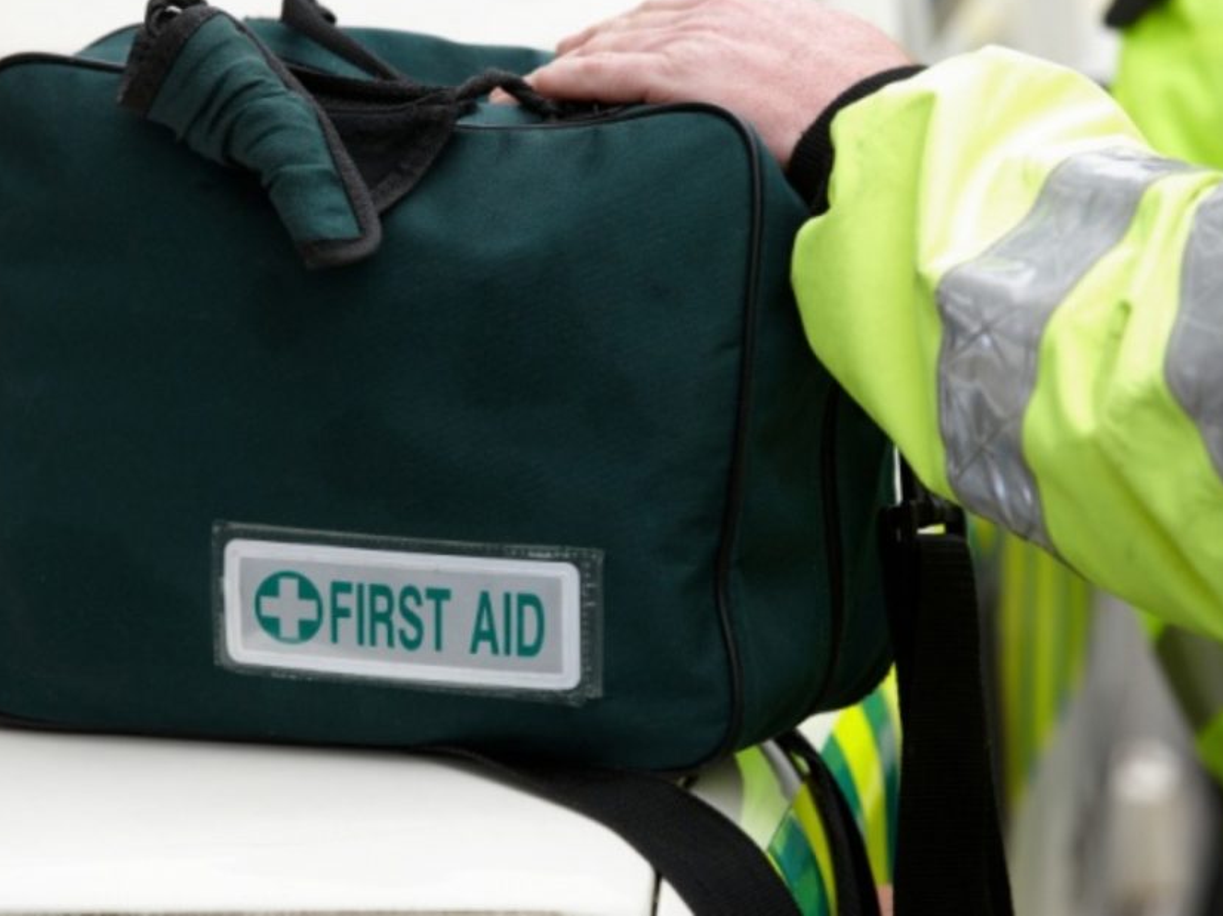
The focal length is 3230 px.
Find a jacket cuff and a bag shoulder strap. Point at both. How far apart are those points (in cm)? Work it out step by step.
Jacket cuff: pixel (822, 144), depth: about 136.7 cm
Bag shoulder strap: pixel (940, 721), depth: about 140.7 cm
Offset across the image: about 25.4 cm
Depth offset = 140.7 - 136.7 = 4.0 cm
Distance = sqrt(offset across the image^2 + depth offset^2) = sqrt(25.4^2 + 4.0^2) = 25.7 cm
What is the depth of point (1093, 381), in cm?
122.3
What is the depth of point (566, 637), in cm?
135.5
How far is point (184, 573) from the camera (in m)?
1.391
